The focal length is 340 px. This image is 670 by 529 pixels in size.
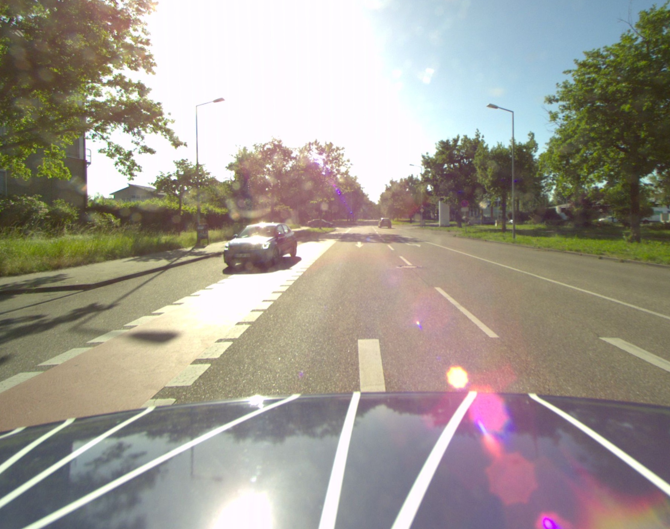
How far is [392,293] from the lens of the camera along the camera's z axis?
7.52 metres

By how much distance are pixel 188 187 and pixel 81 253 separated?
9687 millimetres

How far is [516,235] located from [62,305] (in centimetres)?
2545

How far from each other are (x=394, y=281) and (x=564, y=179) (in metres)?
13.1

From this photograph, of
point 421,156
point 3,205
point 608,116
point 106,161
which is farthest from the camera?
point 421,156

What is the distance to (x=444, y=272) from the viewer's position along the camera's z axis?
33.3 feet

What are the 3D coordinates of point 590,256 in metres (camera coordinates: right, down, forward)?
(10.49, -0.30, 13.40)

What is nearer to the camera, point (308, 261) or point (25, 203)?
point (308, 261)

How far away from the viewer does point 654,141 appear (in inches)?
417

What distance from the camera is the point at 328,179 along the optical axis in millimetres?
38142

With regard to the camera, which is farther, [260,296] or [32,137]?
[32,137]

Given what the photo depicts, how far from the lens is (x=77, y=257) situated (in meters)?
13.0

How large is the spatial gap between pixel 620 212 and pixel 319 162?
28.4m

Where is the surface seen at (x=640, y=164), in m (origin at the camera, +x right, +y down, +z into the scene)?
(11.86, -3.85, 12.13)

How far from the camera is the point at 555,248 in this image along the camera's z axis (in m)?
16.0

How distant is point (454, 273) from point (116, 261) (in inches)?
503

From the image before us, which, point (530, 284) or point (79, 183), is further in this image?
point (79, 183)

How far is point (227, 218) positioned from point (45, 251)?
25.7m

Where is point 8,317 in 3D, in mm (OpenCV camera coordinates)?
(-6113, 946, 7074)

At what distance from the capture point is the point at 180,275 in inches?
454

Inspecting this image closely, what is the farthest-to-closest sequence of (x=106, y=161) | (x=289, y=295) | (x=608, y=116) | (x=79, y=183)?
(x=79, y=183)
(x=106, y=161)
(x=608, y=116)
(x=289, y=295)

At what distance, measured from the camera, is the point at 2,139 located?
11.8 m

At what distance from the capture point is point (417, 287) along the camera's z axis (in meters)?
8.02
